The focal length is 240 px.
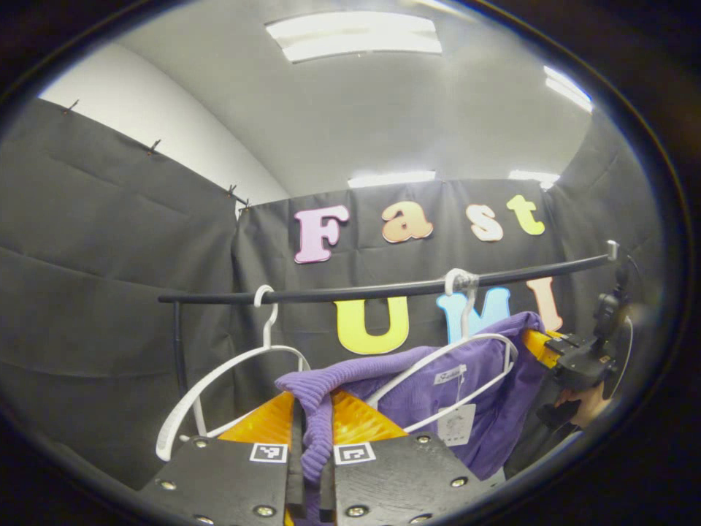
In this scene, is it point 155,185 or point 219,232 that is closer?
point 155,185

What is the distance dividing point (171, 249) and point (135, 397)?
75.0 cm

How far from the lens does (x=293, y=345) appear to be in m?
0.929

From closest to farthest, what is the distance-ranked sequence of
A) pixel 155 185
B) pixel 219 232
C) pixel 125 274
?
pixel 125 274, pixel 155 185, pixel 219 232

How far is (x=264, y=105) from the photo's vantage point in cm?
158.3

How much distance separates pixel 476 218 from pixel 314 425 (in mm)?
1224

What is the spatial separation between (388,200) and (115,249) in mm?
1295

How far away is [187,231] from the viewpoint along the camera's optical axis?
2.962 ft

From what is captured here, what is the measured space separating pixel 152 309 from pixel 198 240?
463mm

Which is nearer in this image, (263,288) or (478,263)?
(263,288)

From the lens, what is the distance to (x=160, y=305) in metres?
0.686

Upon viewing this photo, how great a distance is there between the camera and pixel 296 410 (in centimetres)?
9.8

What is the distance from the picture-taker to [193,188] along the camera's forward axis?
0.977 meters

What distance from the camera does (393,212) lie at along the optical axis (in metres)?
1.155

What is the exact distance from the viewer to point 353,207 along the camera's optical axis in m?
1.211

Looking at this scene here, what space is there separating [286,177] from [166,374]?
282.7 cm

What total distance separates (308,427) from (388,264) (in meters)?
0.974

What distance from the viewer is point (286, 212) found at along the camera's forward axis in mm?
1260

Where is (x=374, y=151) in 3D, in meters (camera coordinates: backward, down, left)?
(-2.413, -1.443, -0.337)

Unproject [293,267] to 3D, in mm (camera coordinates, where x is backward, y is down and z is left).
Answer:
(-1098, 22, 271)

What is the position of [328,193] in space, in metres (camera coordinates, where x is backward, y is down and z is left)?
(-1.286, -0.455, 0.112)

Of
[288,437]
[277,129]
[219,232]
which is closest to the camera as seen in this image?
[288,437]

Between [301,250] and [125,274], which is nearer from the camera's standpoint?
[125,274]
